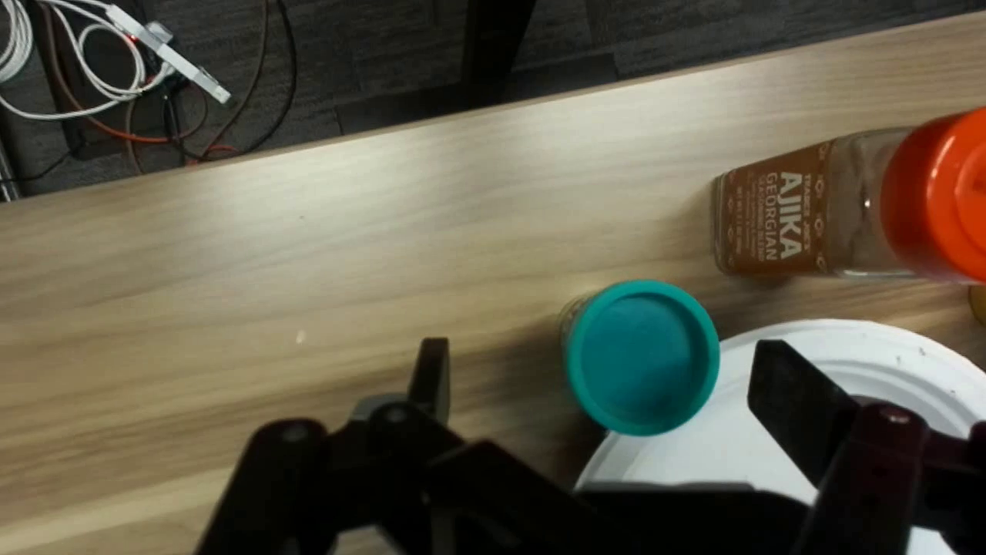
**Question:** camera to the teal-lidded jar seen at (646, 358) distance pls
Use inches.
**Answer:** Estimated at 7in.

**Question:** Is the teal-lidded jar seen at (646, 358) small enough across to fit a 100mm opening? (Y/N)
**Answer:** Y.

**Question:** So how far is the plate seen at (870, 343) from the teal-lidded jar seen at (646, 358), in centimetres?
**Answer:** Around 10cm.

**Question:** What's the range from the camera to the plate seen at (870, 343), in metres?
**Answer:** Depth: 0.22m.

